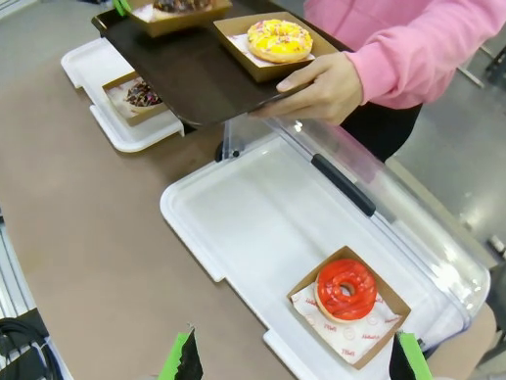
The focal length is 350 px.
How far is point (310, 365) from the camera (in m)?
0.46
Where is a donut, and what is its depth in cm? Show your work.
Position in the image: (341, 308)
Edge pixels: (315, 290), (376, 290)
Apparent span = 376 − 315 = 61 px
Real span ≈ 9.0 cm
Distance from the camera = focal length × real span / apparent span = 350 × 9.0 / 61 = 51.6 cm
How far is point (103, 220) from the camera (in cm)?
52.3
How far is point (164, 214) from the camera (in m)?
0.52
